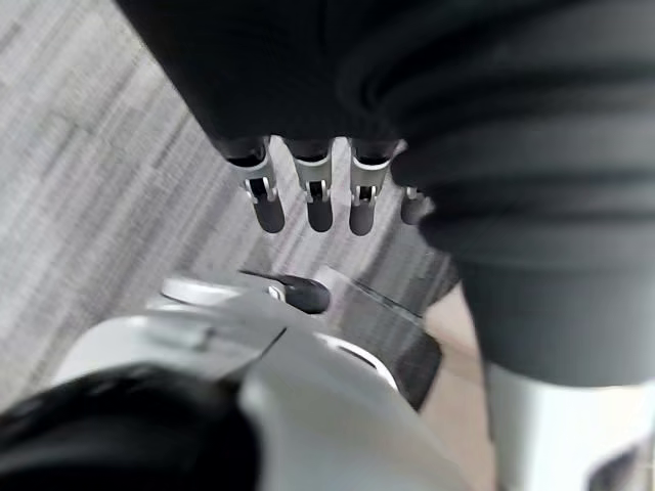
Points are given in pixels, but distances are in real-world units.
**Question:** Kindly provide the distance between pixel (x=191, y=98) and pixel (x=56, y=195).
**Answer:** ~25.2 inches

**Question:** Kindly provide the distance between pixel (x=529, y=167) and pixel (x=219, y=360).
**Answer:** ~4.3 inches

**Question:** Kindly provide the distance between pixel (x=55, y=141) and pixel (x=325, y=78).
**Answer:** ~27.3 inches

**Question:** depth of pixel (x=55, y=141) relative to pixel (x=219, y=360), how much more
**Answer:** 16.6 inches.

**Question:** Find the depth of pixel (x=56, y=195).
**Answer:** 20.9 inches.

